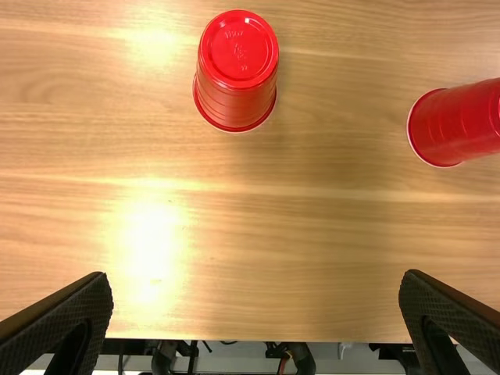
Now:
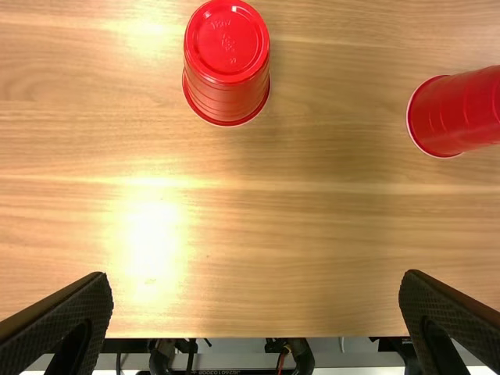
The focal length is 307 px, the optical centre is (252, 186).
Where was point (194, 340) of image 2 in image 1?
[196, 343]
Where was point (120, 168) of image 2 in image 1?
[130, 170]
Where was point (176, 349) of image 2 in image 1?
[178, 352]
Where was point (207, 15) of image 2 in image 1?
[222, 25]
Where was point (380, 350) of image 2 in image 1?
[380, 358]
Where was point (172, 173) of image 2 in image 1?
[180, 175]
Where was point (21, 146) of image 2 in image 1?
[36, 146]
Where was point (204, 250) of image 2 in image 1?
[208, 252]
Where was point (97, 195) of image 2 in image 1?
[106, 196]
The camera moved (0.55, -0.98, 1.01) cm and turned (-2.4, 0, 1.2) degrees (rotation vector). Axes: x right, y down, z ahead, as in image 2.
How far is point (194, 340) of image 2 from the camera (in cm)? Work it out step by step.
Same point in image 1: (196, 343)
Lens distortion: small
With the camera's turn undone = (196, 343) rotated by (2.4, 0, -1.2) degrees = (200, 328)
Shift in y = 328 - 340 = -12 px
Pixels from centre = 328 - 186 = 142 px
Depth = (focal length × move down - pixels from centre × move ahead) / shift = (307 × (-0.98) - 142 × 1.01) / (-12) = (-300.86 - 143.42) / (-12) = -444.28 / (-12) = 37.0 cm
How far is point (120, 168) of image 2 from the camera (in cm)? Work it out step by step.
Same point in image 1: (130, 170)
Lens distortion: small
With the camera's turn undone = (130, 170) rotated by (2.4, 0, -1.2) degrees = (129, 160)
Shift in x = 129 - 120 = 9 px, too small to triangulate
Estimated depth ≈ 32.9 cm
